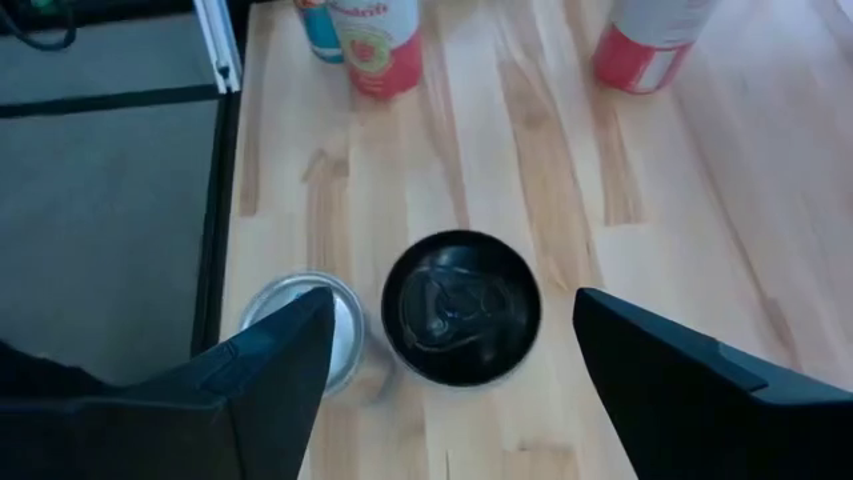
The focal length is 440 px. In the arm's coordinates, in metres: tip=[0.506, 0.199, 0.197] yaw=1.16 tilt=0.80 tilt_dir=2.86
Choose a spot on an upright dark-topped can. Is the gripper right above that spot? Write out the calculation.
Upright dark-topped can: pixel (460, 310)
Spot straight below the gripper: (472, 343)
Offset right in the image ~ -0.004 m
Offset up in the image ~ 0.011 m
Image right, in the arm's axes = (cos(yaw), sin(yaw)) = (cos(1.16), sin(1.16)) = (0.399, 0.917)
Image up, in the arm's axes = (-sin(yaw), cos(yaw)) = (-0.917, 0.399)
Move = offset right * image right + offset up * image up = -0.004 * (0.399, 0.917) + 0.011 * (-0.917, 0.399) = (-0.012, 0.001) m
Goal = tip + move = (0.506, 0.199) + (-0.012, 0.001) = (0.494, 0.200) m
Distance to move = sqrt((-0.012)**2 + 0.001**2) = 0.012 m
Lined up (within 0.02 m)? 0.012 < 0.02, so yes
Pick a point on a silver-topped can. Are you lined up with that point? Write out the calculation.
Silver-topped can: pixel (348, 334)
Spot straight below the gripper: (472, 343)
Offset right in the image ~ -0.050 m
Offset up in the image ~ 0.009 m
Image right, in the arm's axes = (cos(yaw), sin(yaw)) = (cos(1.16), sin(1.16)) = (0.399, 0.917)
Image up, in the arm's axes = (-sin(yaw), cos(yaw)) = (-0.917, 0.399)
Move = offset right * image right + offset up * image up = -0.050 * (0.399, 0.917) + 0.009 * (-0.917, 0.399) = (-0.028, -0.042) m
Goal = tip + move = (0.506, 0.199) + (-0.028, -0.042) = (0.478, 0.157) m
Distance to move = sqrt((-0.028)**2 + (-0.042)**2) = 0.050 m
Lined up (within 0.02 m)? 0.050 >= 0.02, so no
